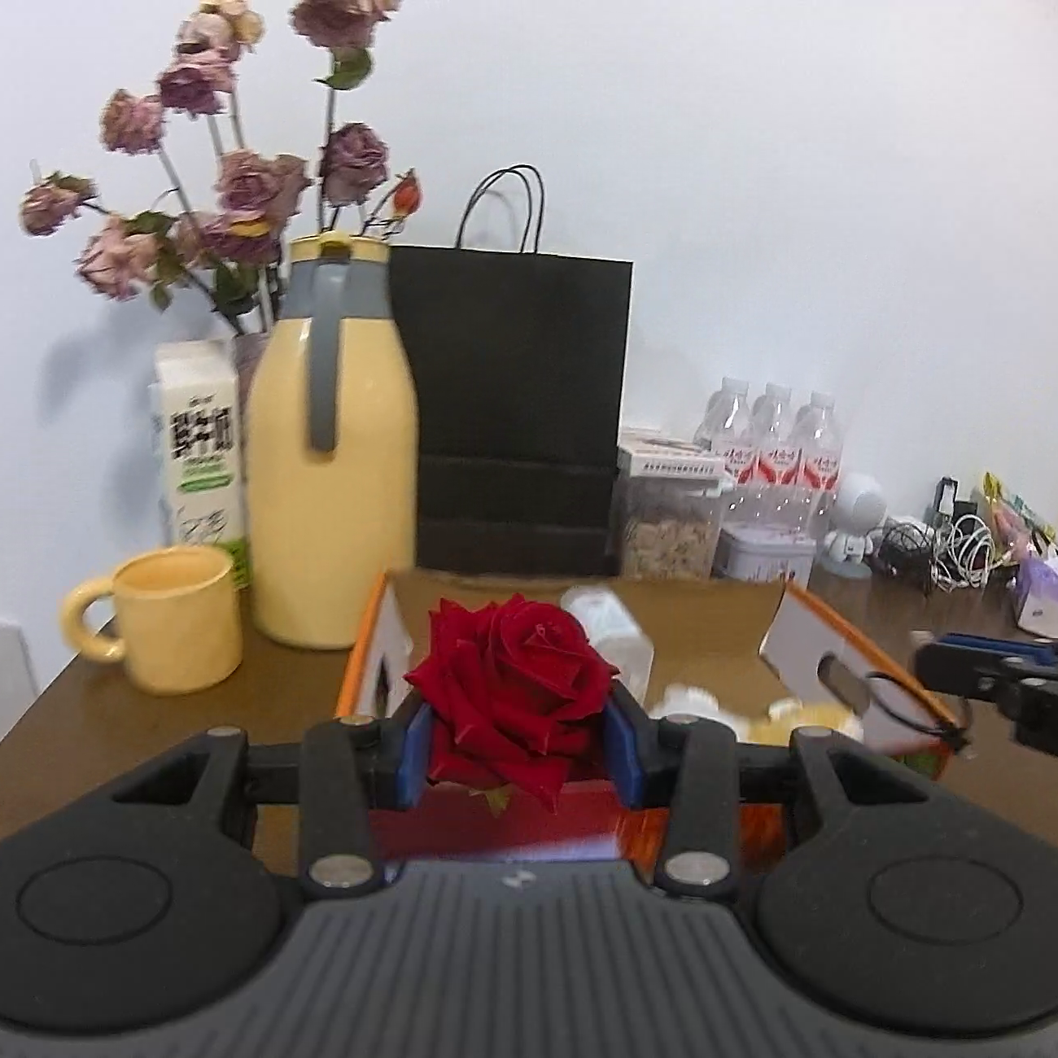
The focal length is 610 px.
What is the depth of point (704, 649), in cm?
47.7
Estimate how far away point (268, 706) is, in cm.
37.2
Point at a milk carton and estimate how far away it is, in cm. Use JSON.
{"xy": [197, 413], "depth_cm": 46.6}
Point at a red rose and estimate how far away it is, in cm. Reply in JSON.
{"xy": [513, 681], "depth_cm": 12.9}
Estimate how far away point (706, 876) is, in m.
0.058
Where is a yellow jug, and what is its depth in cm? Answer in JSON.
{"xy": [332, 398], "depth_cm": 37.0}
